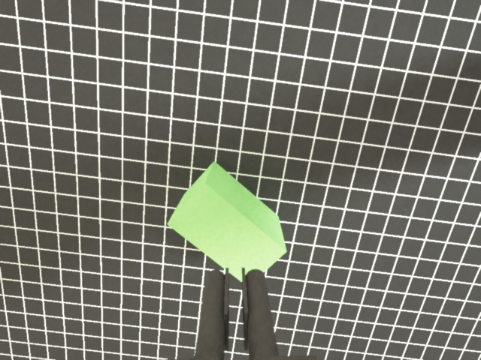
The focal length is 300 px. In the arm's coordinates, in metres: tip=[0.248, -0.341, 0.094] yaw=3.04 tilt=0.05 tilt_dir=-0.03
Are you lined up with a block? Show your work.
Block: pixel (228, 223)
Spot straight below the gripper: (238, 230)
Gap right in the image ≈ -0.007 m
Gap up in the image ≈ 0.005 m
Image right, in the arm's axes = (cos(yaw), sin(yaw)) = (cos(3.04), sin(3.04)) = (-0.995, 0.101)
Image up, in the arm's axes = (-sin(yaw), cos(yaw)) = (-0.101, -0.995)
Move = gap right · image right + gap up · image up = -0.007 · (-0.995, 0.101) + 0.005 · (-0.101, -0.995) = (0.006, -0.006) m
Goal = tip + move = (0.248, -0.341) + (0.006, -0.006) = (0.254, -0.347) m
Distance to move = √(0.006² + (-0.006)²) = 0.008 m
Lined up (within 0.02 m)? 0.008 < 0.02, so yes
